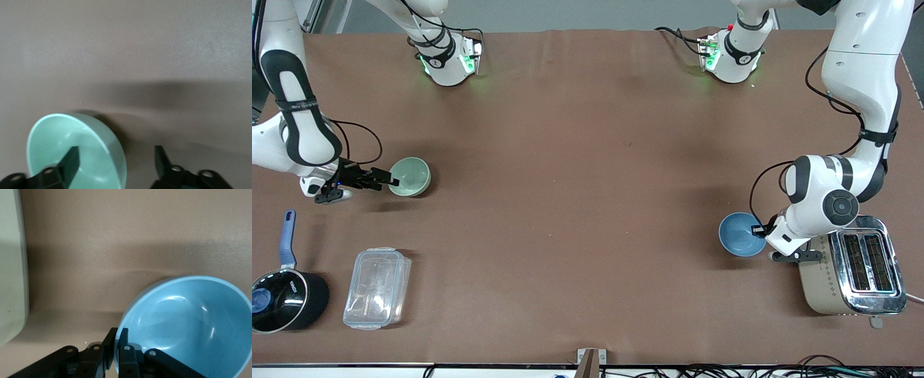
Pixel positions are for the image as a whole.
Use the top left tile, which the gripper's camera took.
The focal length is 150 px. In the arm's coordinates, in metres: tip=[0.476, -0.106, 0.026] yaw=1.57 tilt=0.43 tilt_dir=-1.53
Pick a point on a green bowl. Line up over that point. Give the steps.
Green bowl: pixel (55, 135)
Going straight down, the gripper lands at: (117, 149)
Gap right in the image ≈ -0.103 m
Gap up in the image ≈ -0.004 m
Image right, in the arm's axes = (cos(yaw), sin(yaw)) = (cos(1.57), sin(1.57)) = (0.001, 1.000)
Image up, in the arm's axes = (-sin(yaw), cos(yaw)) = (-1.000, 0.001)
Move = gap right · image right + gap up · image up = -0.103 · (0.001, 1.000) + (-0.004) · (-1.000, 0.001) = (0.004, -0.103) m
Goal = tip + move = (0.476, -0.106) + (0.004, -0.103) = (0.480, -0.209) m
Distance to move = √(0.004² + (-0.103)²) = 0.103 m
Lined up before moving (within 0.02 m)? 0.103 ≥ 0.02, so no
